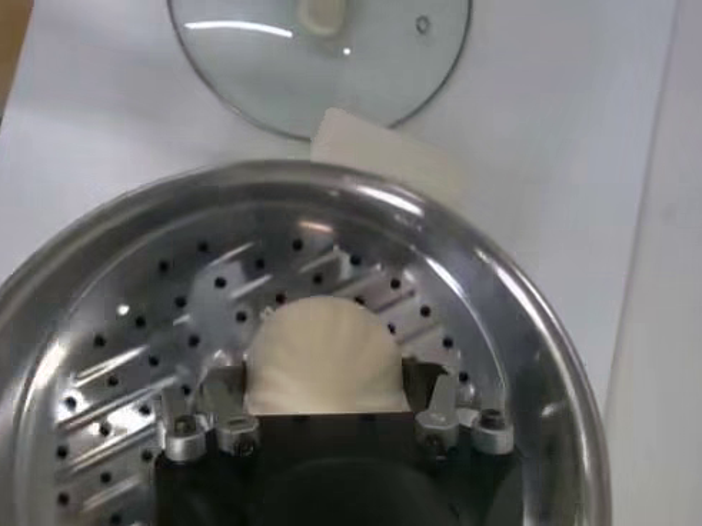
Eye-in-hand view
Question: depth from camera for the bun at <323, 358>
(in inches) Tell me briefly.
Answer: It's 8.7 inches away.

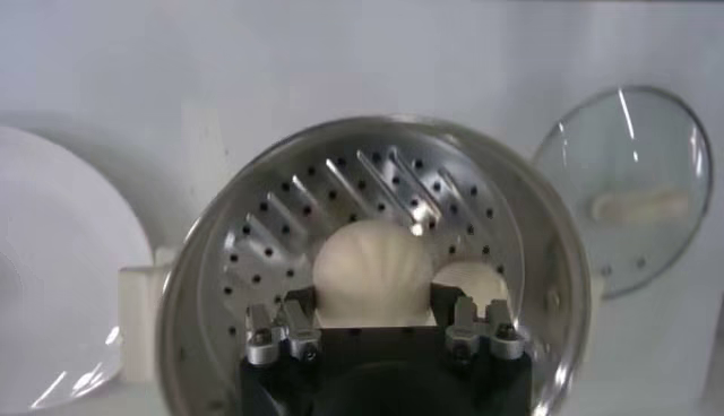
Question: depth from camera for point <285, 224>
(in inches) Tell me briefly.
Answer: It's 11.7 inches away.

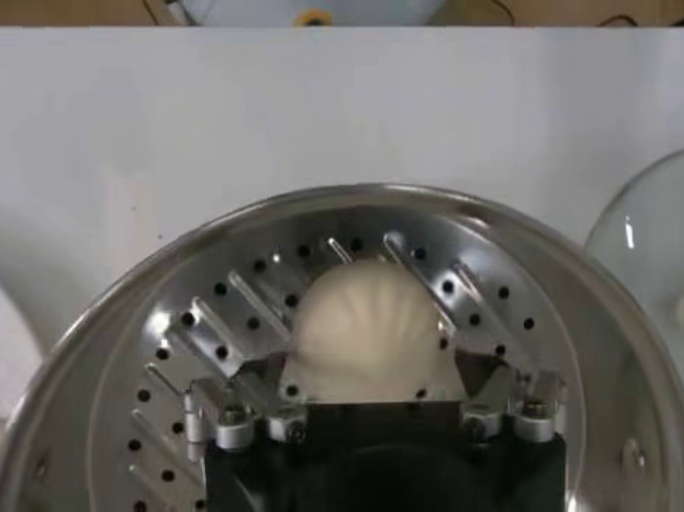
Question: depth from camera for point <443, 39>
(in inches) Tell me briefly.
Answer: It's 15.2 inches away.

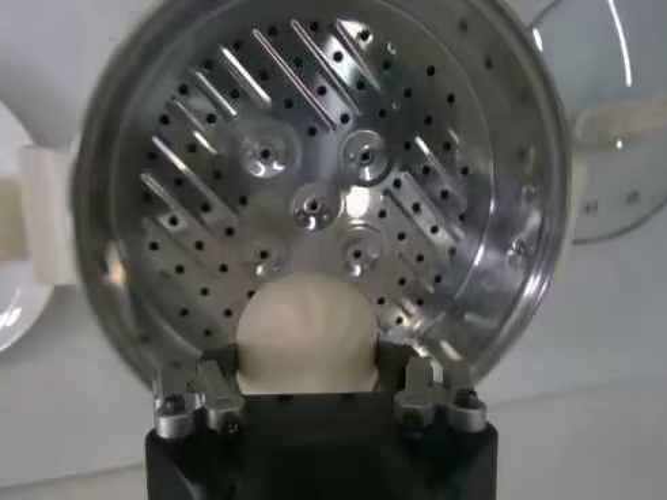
Question: depth from camera for the steamer at <132, 150>
(in inches) Tell me briefly.
Answer: It's 11.1 inches away.

